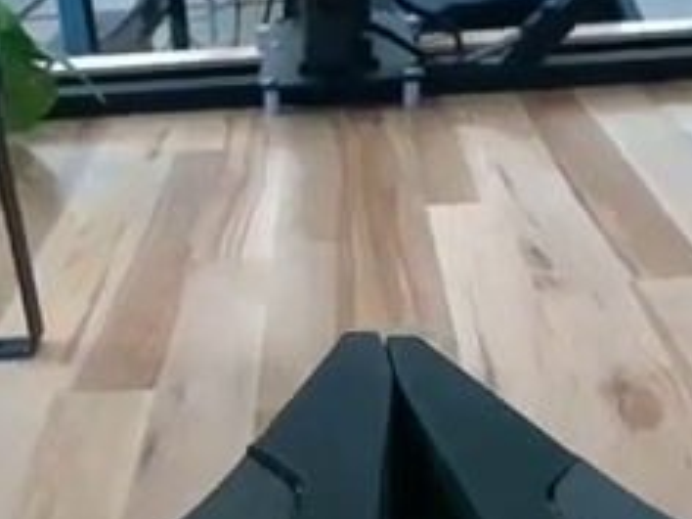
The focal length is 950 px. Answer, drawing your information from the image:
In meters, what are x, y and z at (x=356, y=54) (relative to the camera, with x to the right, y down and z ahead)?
(0.007, -0.163, 0.753)

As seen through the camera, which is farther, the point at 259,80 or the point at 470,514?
the point at 259,80

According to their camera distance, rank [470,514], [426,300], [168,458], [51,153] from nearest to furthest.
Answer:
1. [470,514]
2. [168,458]
3. [426,300]
4. [51,153]

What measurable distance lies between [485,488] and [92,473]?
33.7 centimetres

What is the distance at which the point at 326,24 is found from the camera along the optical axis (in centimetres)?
73.7

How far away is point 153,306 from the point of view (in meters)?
0.49

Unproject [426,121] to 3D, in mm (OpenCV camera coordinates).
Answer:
(60, -104, 717)

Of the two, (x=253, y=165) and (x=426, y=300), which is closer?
(x=426, y=300)

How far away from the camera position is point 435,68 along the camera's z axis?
76.1 centimetres

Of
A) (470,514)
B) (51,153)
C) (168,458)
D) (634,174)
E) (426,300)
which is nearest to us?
(470,514)

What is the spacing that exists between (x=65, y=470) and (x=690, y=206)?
1.259 ft

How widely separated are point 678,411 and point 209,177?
1.159 feet

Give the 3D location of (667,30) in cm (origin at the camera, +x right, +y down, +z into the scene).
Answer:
(27.3, -19.6, 81.9)

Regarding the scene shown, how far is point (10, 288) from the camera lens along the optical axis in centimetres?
51.2

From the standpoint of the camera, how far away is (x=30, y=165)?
676mm

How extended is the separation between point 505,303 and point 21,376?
0.778 feet

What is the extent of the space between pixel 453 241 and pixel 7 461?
269 mm

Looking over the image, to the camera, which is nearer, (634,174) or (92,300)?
(92,300)

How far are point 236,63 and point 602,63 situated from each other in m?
0.30

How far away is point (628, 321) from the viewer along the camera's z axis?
463mm

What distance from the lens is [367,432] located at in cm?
7.9

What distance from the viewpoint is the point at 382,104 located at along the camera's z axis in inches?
29.73

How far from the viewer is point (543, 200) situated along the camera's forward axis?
584 mm
